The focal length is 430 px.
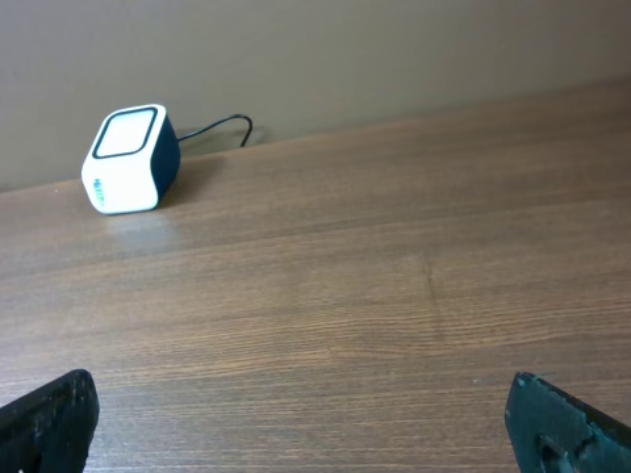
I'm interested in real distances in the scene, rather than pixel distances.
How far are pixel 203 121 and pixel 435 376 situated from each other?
475 millimetres

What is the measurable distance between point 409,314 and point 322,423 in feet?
0.320

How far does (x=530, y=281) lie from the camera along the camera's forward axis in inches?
11.97

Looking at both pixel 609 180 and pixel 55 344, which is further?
pixel 609 180

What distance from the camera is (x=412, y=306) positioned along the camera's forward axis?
1.000 feet

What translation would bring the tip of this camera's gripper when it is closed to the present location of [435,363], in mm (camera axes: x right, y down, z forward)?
(77, 43, 169)

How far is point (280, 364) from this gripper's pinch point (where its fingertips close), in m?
0.197

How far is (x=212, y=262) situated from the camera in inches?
15.36

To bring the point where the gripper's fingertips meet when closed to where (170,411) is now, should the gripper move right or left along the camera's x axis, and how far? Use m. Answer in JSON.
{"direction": "left", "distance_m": 0.089}

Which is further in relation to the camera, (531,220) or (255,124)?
(255,124)

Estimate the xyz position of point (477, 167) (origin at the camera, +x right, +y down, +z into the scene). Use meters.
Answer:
(0.166, -0.071, 0.441)

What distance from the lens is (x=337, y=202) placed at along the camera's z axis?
1.428ft

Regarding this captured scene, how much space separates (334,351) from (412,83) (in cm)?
41.2

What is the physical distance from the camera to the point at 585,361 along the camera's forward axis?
24.8cm

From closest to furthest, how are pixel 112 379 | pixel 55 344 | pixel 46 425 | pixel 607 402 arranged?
pixel 46 425, pixel 607 402, pixel 112 379, pixel 55 344

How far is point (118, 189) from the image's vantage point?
18.91 inches

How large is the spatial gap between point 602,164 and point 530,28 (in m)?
0.223

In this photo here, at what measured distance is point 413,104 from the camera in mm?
582

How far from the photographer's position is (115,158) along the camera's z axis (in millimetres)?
477

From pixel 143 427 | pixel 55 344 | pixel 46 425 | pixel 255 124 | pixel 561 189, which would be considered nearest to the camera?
pixel 46 425

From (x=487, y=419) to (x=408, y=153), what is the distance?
326 millimetres

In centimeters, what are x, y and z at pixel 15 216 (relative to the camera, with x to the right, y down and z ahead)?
(-40.1, -2.7, 55.2)

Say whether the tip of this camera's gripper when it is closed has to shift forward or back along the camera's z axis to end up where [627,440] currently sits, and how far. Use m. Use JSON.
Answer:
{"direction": "back", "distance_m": 0.030}

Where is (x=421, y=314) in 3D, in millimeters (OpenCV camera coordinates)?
(73, 54, 296)

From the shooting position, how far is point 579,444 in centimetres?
7.2

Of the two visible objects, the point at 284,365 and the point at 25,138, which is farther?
the point at 25,138

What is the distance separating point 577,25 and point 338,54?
292 millimetres
